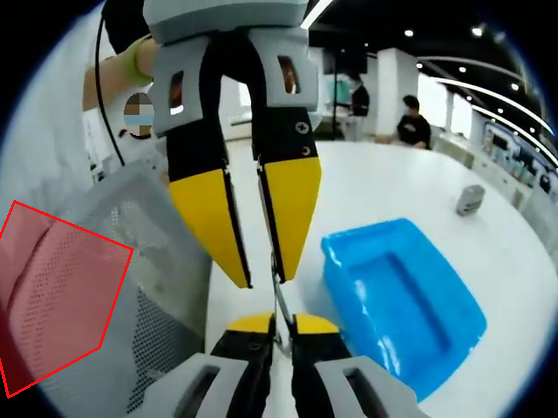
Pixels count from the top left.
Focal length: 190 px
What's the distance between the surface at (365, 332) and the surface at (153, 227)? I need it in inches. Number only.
9.2
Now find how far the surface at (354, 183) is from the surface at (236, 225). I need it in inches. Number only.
14.6
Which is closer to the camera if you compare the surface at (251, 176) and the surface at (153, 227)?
surface at (153, 227)
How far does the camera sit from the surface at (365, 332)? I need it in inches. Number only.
4.3
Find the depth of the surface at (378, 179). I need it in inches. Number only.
15.7
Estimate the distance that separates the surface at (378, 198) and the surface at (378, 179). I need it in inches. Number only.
4.0
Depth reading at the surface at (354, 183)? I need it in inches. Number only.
14.9
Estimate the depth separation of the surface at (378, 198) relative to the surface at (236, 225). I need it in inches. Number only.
10.4
